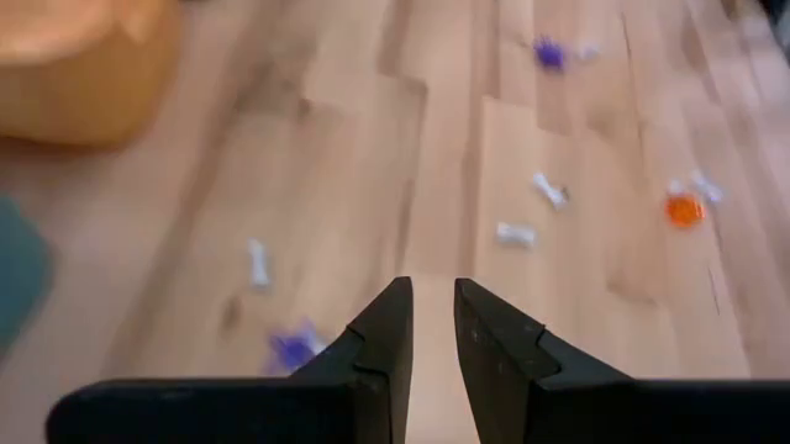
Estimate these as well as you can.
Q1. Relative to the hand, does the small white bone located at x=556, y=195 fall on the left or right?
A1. Right

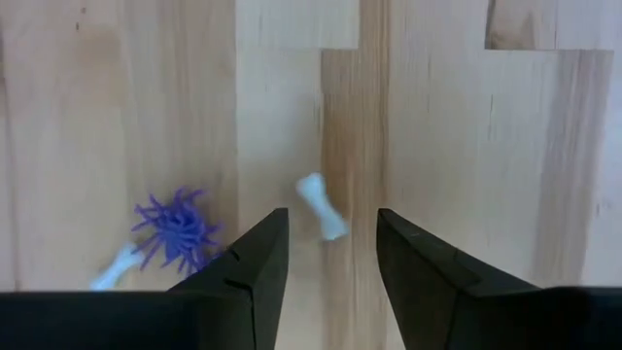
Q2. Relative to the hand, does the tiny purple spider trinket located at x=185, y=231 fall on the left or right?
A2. Left

